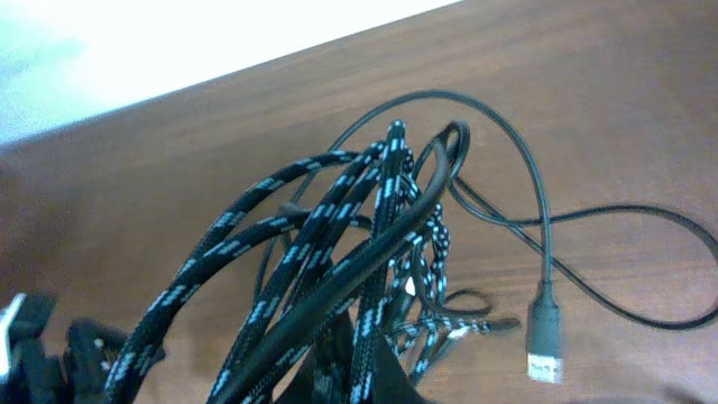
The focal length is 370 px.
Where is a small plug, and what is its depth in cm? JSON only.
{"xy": [544, 336], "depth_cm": 32.4}
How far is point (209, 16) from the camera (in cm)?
52.5
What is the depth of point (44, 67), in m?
0.58
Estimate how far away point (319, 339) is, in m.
0.08
